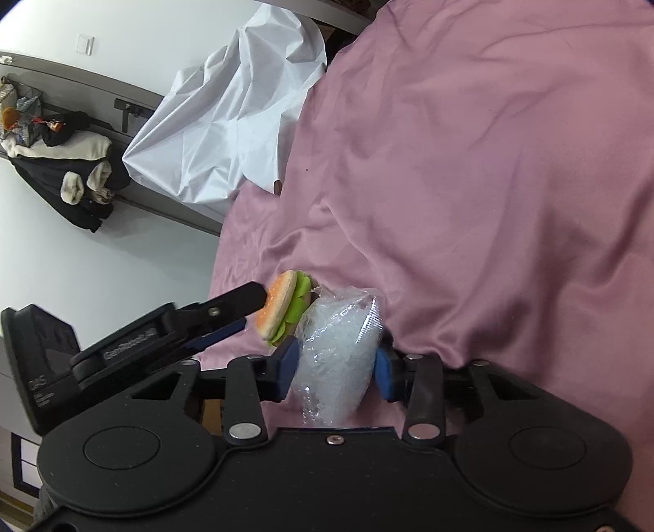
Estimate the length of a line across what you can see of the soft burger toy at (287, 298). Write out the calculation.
Real size ≈ 5.9 cm
Edges: (265, 340), (302, 272)
Size in pixels = √((302 - 265)² + (340 - 272)²) = 77 px
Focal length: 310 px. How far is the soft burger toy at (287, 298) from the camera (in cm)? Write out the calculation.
Depth = focal length · real size / size in pixels = 310 · 5.9 / 77 = 23.8 cm
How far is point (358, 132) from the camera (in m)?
0.23
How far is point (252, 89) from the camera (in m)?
0.53
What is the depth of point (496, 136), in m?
0.12
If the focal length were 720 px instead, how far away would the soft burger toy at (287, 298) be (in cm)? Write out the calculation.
Depth = focal length · real size / size in pixels = 720 · 5.9 / 77 = 55.2 cm
